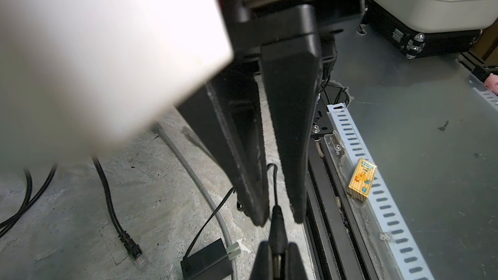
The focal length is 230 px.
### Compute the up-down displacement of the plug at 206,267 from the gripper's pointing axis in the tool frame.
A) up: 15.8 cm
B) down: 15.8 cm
B

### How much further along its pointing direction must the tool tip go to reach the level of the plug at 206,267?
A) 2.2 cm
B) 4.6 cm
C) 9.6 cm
C

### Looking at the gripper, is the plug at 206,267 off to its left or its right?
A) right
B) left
B

